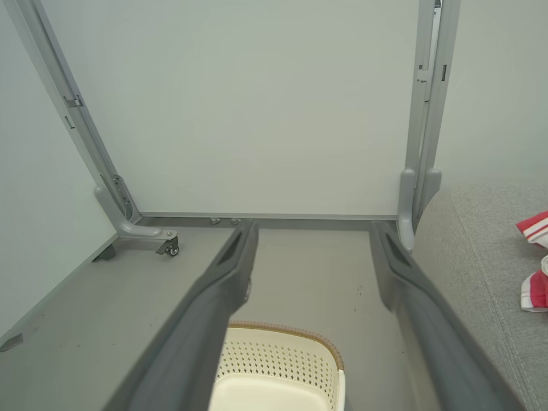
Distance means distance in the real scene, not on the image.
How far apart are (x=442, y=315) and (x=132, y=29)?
0.921m

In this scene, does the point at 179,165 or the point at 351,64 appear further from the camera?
the point at 179,165

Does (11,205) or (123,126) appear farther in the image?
(123,126)

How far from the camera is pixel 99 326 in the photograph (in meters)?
0.781

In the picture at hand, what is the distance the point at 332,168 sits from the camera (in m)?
0.807

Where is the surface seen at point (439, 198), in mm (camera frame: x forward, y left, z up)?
(487, -306, 12)

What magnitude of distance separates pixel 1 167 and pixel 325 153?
782 mm

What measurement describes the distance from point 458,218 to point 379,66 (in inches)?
16.66

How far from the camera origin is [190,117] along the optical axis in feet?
2.745

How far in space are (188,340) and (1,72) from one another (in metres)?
0.909

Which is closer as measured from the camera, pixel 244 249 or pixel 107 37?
pixel 244 249

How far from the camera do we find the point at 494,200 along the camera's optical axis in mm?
394

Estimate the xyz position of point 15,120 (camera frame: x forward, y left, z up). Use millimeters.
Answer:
(699, 611, 201)

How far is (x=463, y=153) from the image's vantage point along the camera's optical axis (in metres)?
0.685

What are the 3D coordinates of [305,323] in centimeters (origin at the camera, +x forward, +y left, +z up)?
(66.5, -7.6, -28.2)

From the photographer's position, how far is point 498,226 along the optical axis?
13.79 inches

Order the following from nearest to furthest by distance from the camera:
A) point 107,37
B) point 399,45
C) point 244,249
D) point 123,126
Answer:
point 244,249
point 399,45
point 107,37
point 123,126

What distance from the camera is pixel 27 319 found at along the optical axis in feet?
2.415

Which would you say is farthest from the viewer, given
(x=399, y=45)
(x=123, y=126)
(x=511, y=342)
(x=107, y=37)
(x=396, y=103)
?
(x=123, y=126)

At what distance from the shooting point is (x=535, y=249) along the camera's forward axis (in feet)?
0.975

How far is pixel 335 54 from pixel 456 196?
1.415 feet

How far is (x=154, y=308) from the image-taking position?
2.618 ft

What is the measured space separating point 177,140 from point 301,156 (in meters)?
0.387
